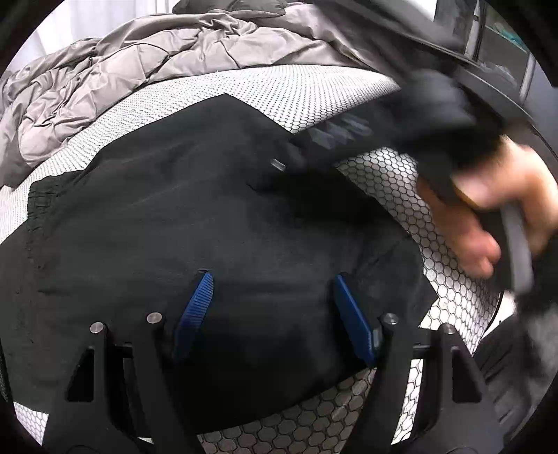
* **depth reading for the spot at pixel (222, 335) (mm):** 104
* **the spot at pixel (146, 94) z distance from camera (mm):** 379
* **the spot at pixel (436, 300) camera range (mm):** 128
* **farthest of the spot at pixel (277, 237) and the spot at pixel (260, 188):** spot at pixel (260, 188)
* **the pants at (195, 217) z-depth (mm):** 145
